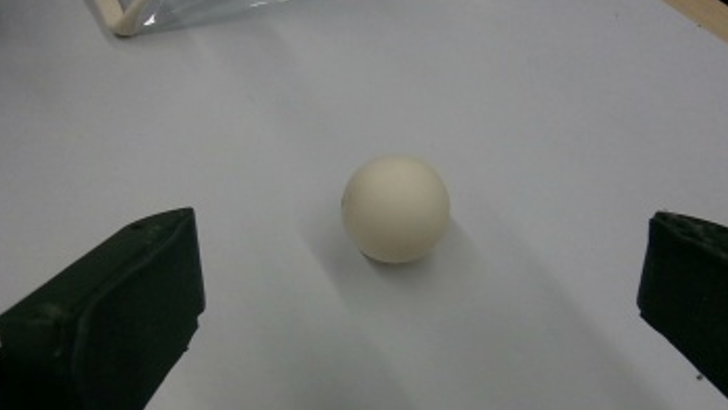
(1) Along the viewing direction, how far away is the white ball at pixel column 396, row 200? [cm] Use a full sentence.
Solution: The white ball at pixel column 396, row 200 is at a depth of 14.9cm.
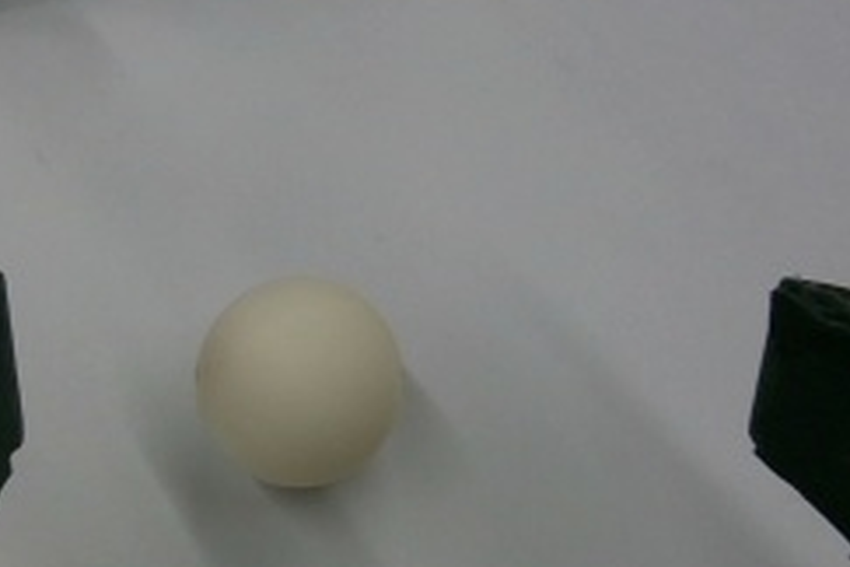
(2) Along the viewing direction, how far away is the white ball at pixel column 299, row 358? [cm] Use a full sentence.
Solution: The white ball at pixel column 299, row 358 is at a depth of 13.0cm.
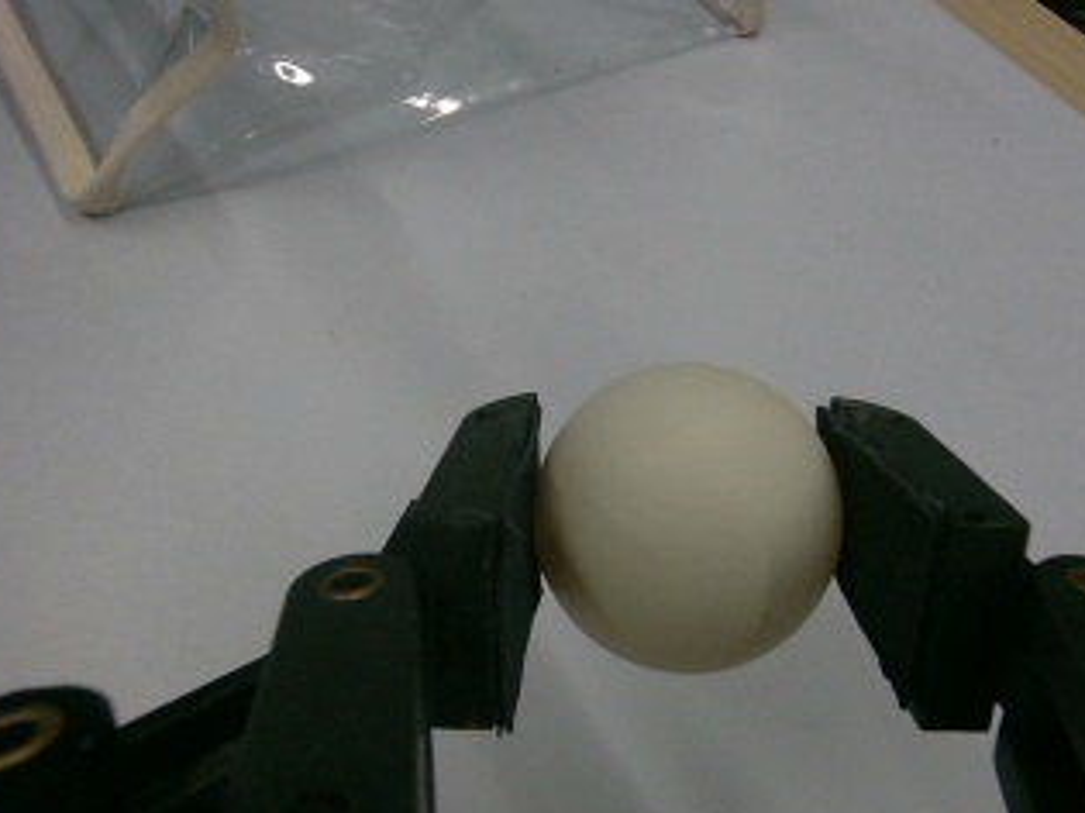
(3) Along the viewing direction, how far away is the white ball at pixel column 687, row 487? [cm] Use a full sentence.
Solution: The white ball at pixel column 687, row 487 is at a depth of 7.8cm.
